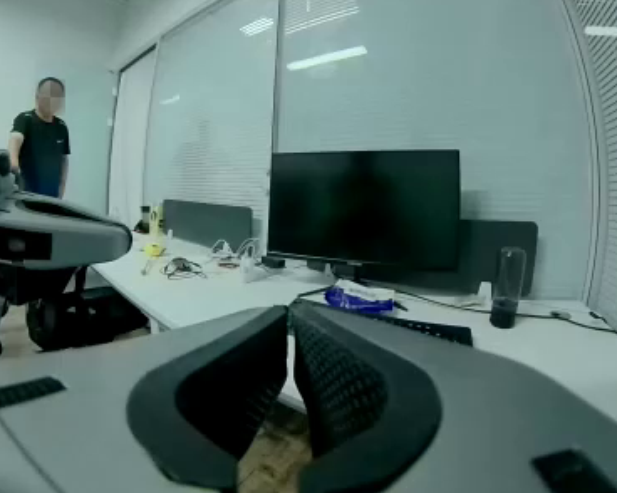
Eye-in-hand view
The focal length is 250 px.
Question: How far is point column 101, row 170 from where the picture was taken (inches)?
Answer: Looks like 92.7 inches.

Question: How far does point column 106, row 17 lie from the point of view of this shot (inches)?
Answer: Around 72.6 inches.

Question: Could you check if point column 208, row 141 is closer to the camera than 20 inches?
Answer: No.

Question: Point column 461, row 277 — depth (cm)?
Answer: 78.9 centimetres.

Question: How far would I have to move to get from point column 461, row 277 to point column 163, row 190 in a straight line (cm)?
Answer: I'd say 187.9 centimetres.

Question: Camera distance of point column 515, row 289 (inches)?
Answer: About 21.7 inches from the camera.

